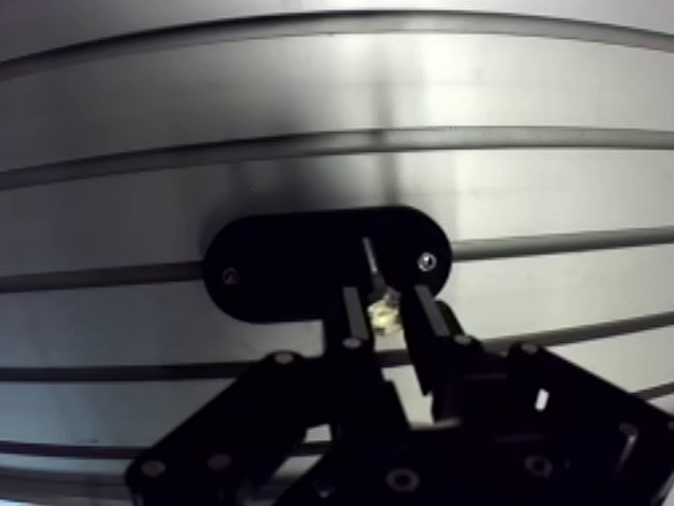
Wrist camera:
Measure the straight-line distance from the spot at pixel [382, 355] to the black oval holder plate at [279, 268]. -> ~6.9 cm
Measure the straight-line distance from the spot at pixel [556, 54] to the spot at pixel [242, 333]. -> ~18.9 cm
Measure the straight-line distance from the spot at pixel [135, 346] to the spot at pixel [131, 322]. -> ~1.2 cm
